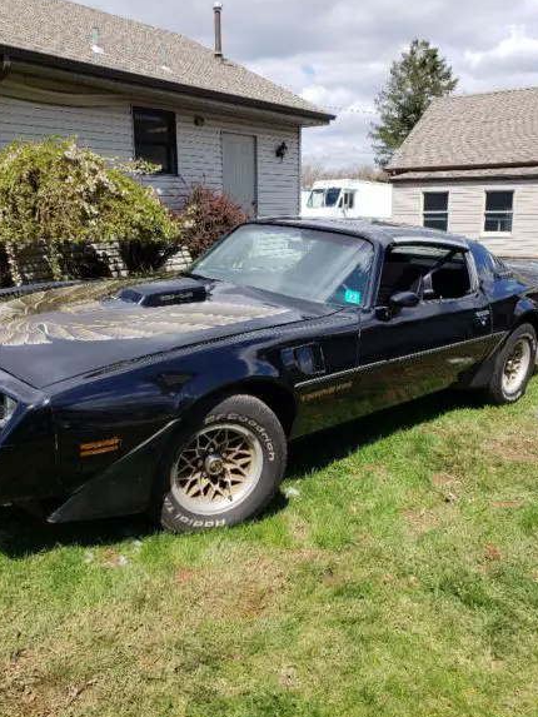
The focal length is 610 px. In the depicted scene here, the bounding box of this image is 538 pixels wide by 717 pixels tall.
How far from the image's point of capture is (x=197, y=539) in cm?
291

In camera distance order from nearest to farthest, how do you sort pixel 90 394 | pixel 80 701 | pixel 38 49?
pixel 80 701 → pixel 90 394 → pixel 38 49

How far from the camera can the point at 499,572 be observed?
2854 mm

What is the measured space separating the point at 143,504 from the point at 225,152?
1144 centimetres

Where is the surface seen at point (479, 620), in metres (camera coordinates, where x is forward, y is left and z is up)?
(2.52, -0.87, -1.08)

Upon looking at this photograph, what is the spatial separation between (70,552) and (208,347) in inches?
44.3

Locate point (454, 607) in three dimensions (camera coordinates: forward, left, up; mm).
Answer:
(2595, -792, -1060)

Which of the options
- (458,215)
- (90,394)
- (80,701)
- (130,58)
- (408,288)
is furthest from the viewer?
(458,215)

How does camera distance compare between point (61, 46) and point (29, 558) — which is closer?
point (29, 558)

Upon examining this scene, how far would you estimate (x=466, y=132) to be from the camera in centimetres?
2257

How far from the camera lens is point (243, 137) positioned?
1331cm

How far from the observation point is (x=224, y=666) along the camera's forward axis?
2216 mm

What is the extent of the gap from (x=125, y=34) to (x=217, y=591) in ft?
45.8

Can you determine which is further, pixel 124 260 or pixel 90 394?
pixel 124 260

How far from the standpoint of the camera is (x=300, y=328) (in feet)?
10.8

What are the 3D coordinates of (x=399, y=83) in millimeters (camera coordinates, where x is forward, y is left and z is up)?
(43239, -9336, 19655)

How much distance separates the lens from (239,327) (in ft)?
10.3

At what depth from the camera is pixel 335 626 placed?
2.45 metres

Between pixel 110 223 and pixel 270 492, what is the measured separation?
6441 millimetres

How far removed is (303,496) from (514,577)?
1.17 m

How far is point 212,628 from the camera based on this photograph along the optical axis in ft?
7.87

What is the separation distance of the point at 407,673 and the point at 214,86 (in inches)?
486

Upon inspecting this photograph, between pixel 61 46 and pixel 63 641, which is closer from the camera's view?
pixel 63 641
